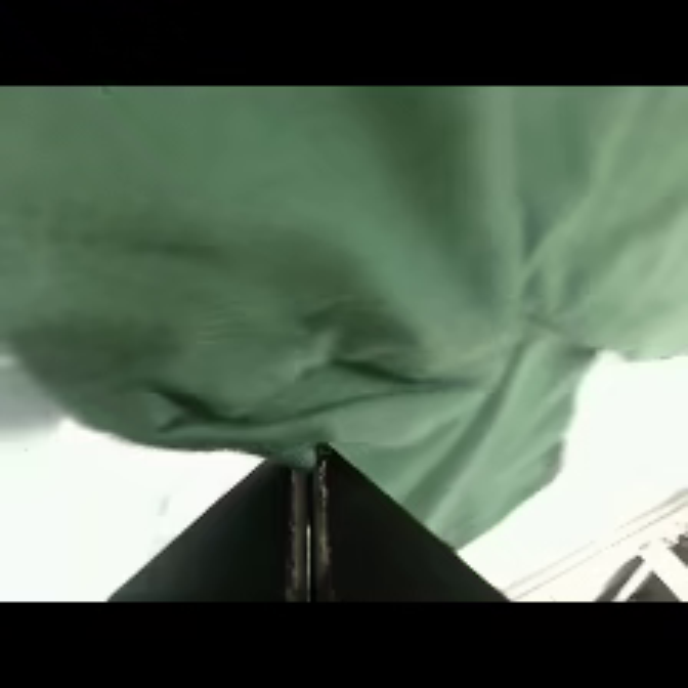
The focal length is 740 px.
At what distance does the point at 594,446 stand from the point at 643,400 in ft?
0.12

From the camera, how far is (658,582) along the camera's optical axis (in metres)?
0.63

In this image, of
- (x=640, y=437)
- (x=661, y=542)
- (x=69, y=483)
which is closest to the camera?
(x=69, y=483)

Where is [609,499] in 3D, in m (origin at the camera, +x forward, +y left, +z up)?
(0.436, -0.171, -0.085)

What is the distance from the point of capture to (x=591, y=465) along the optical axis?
1.237 feet

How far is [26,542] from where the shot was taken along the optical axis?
0.16m

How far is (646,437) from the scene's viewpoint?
409mm

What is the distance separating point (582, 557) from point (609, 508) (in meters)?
0.05

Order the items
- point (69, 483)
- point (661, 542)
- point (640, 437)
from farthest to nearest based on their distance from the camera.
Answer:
point (661, 542) → point (640, 437) → point (69, 483)

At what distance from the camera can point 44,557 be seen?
0.554 feet

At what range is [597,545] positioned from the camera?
19.04 inches

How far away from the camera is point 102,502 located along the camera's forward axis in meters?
0.17

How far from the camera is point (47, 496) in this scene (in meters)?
0.16

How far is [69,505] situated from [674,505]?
0.51 metres

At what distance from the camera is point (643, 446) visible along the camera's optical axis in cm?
41.6

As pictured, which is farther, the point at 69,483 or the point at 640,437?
the point at 640,437

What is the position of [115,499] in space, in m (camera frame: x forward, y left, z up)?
(0.172, 0.048, -0.033)

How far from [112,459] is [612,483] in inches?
13.32

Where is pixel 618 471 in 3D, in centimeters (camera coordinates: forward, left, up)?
(41.5, -16.8, -6.5)

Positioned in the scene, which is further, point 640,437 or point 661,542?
point 661,542

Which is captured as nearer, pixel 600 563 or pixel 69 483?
pixel 69 483
